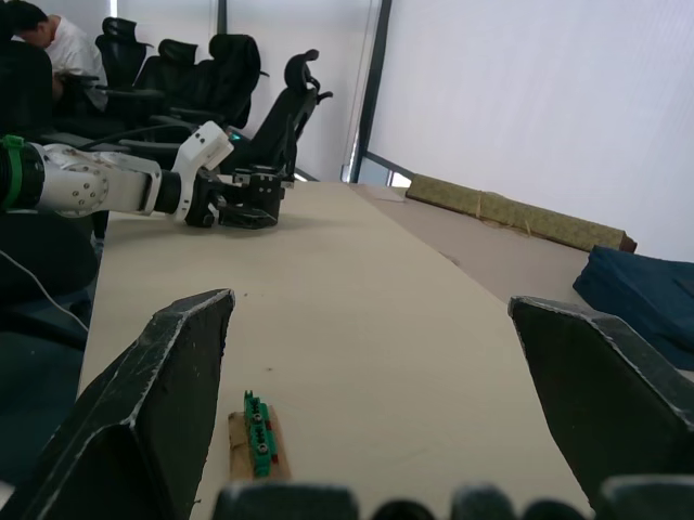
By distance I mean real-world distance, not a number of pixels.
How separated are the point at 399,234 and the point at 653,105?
619 millimetres

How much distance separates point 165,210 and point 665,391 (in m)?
0.501

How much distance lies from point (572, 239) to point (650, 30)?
48.5cm

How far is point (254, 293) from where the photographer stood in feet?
1.286

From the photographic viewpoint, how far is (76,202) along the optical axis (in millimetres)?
409

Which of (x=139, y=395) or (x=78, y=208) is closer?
(x=139, y=395)

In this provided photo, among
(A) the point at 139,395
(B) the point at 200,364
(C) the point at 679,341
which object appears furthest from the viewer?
(C) the point at 679,341

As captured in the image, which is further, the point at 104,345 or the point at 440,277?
the point at 440,277

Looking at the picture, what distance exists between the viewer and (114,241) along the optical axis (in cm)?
44.1

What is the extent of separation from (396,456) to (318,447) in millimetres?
45

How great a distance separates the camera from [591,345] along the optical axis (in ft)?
0.242

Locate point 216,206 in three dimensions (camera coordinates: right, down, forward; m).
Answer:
(-0.157, -0.065, 0.506)

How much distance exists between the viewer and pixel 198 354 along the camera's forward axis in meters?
0.080

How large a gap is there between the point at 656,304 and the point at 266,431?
40.8 cm

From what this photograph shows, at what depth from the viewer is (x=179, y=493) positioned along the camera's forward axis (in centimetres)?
6.8

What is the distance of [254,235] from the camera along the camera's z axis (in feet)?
1.695

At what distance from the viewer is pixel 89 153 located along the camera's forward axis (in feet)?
1.408

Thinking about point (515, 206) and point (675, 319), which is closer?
point (675, 319)

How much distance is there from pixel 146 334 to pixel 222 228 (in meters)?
0.467

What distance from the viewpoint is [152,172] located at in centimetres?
46.2

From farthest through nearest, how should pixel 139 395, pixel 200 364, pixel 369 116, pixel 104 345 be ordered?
pixel 369 116 → pixel 104 345 → pixel 200 364 → pixel 139 395

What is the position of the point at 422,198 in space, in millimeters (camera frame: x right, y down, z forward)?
(135, -117, 802)

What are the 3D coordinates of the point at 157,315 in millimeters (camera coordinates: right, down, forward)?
(-35, 10, 78)
